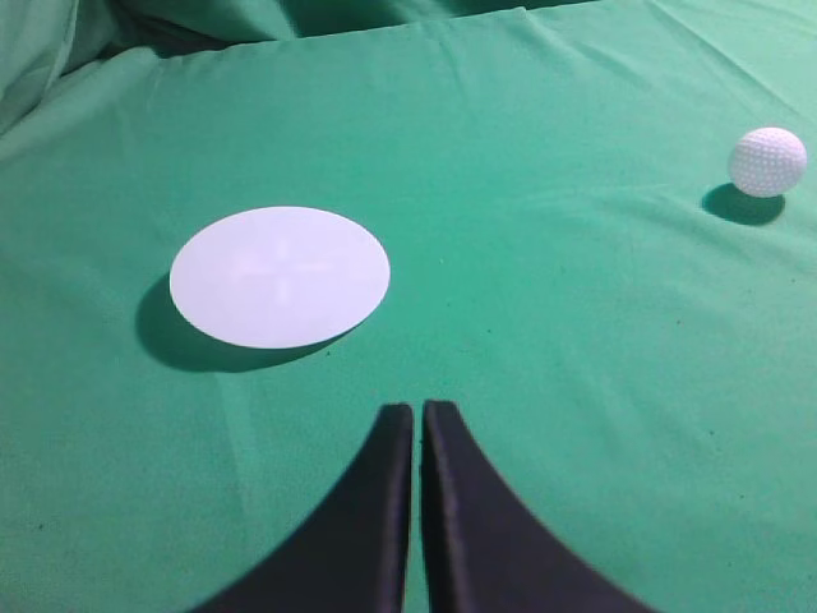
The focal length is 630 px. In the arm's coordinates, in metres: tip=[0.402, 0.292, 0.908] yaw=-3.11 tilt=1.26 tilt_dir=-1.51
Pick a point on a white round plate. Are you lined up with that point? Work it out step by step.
White round plate: at (278, 276)
Going straight down, the gripper lands: below the image
Offset right in the image ≈ -0.085 m
Offset up in the image ≈ 0.198 m
Image right, in the arm's axes = (cos(yaw), sin(yaw)) = (cos(-3.11), sin(-3.11)) = (-1.000, -0.032)
Image up, in the arm's axes = (-sin(yaw), cos(yaw)) = (0.032, -1.000)
Move = offset right × image right + offset up × image up = -0.085 × (-1.000, -0.032) + 0.198 × (0.032, -1.000) = (0.091, -0.195) m
New position = tip + move = (0.402, 0.292) + (0.091, -0.195) = (0.493, 0.097) m
Distance to move = √(0.091² + (-0.195)²) = 0.215 m
Lined up (within 0.02 m)? 0.215 ≥ 0.02, so no
